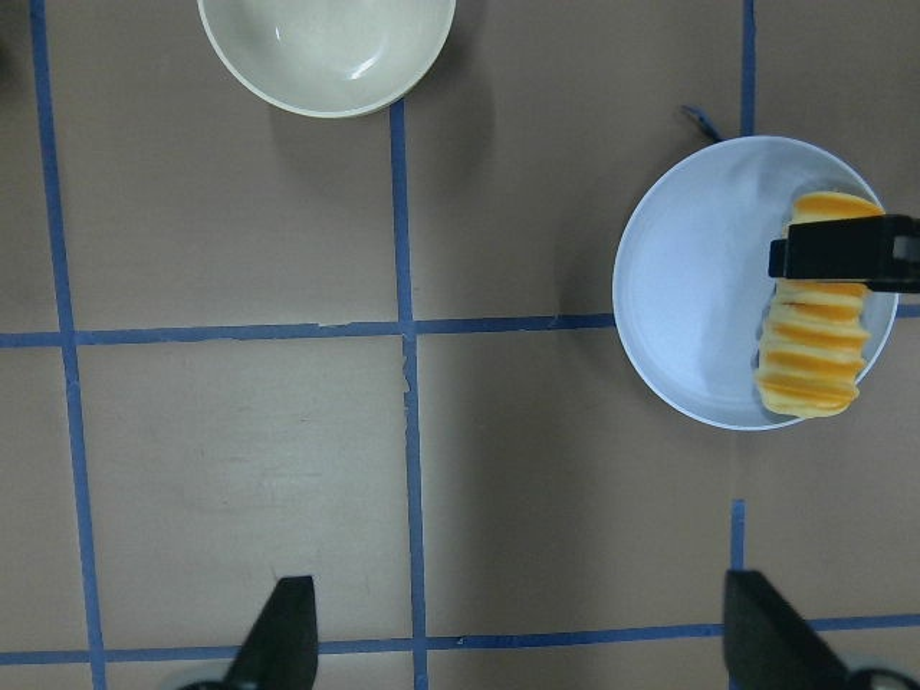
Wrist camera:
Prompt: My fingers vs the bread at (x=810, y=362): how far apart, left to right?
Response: 21.1 cm right

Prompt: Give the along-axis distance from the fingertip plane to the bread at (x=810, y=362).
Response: about 28.0 cm

